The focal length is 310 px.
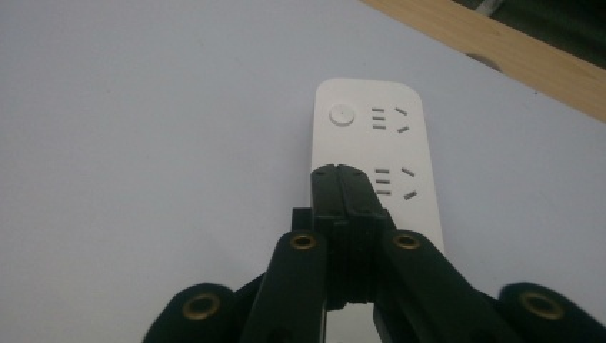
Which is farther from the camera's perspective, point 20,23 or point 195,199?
point 20,23

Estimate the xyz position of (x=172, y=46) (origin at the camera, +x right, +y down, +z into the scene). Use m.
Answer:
(-0.105, -0.101, 0.250)

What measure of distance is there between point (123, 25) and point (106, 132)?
0.111 metres

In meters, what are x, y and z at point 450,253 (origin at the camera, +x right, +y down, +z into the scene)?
(0.087, 0.048, 0.181)

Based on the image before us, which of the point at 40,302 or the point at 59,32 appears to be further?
the point at 59,32

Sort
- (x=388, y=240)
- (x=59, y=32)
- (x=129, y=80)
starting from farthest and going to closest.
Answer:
1. (x=59, y=32)
2. (x=129, y=80)
3. (x=388, y=240)

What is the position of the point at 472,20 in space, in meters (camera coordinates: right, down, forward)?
(0.176, -0.156, 0.320)

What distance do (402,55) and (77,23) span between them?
0.272m

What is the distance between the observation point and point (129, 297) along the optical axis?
6.30 inches

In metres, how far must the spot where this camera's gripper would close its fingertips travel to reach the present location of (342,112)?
0.085

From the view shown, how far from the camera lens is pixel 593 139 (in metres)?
0.229

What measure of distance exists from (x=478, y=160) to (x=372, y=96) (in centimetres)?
8.9

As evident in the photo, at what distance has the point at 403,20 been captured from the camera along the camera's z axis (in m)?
0.309

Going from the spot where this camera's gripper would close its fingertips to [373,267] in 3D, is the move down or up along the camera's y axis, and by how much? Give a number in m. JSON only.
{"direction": "down", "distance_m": 0.017}

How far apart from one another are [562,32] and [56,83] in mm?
1878

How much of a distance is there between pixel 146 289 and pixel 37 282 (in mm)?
56

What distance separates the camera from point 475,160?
21.3cm

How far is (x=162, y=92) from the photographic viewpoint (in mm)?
226

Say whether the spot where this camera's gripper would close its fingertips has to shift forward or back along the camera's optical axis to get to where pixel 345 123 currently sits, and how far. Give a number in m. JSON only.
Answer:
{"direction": "forward", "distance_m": 0.069}

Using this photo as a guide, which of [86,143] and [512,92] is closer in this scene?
[86,143]

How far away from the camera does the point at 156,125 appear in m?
0.212

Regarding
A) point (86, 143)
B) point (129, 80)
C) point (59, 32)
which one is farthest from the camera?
point (59, 32)

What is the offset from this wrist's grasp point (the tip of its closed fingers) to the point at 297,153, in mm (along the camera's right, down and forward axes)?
(-12, -18, 95)

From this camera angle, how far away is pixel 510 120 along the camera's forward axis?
0.762 feet

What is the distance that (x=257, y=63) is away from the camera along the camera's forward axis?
0.246 meters

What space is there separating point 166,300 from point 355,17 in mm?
267

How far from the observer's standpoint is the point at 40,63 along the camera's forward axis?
0.766ft
